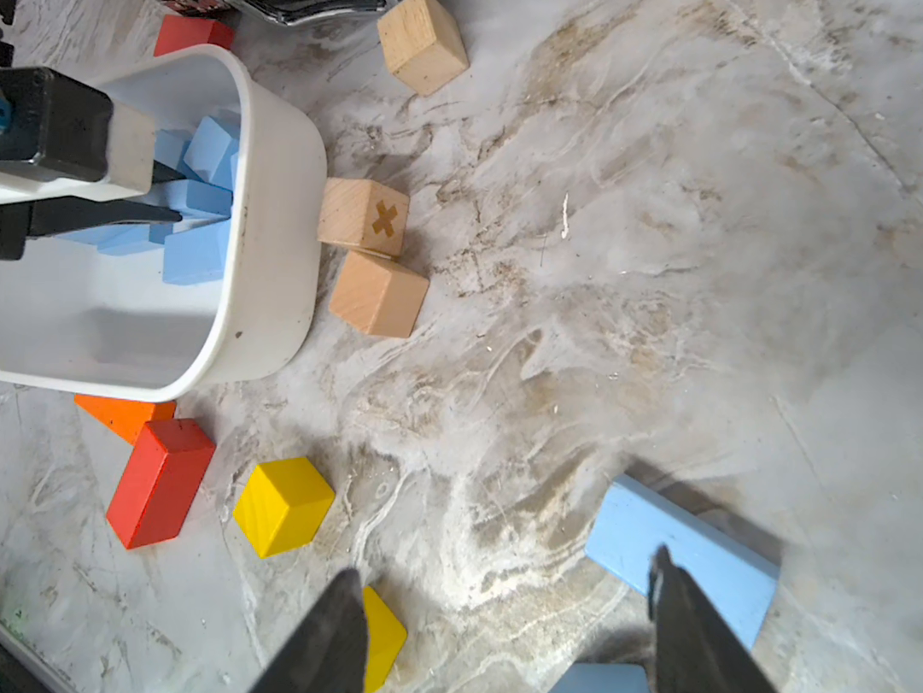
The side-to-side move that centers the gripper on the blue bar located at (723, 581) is 3 in to the right.
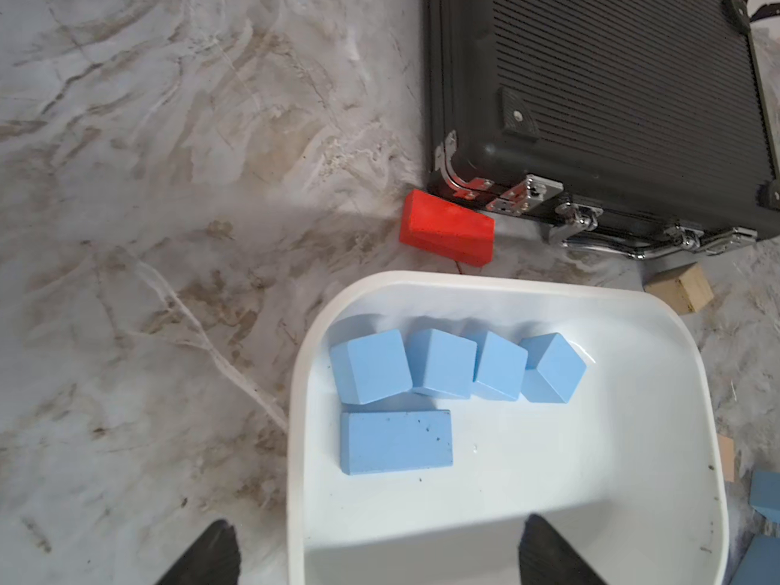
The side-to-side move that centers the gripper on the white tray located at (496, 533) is 3 in to the right.
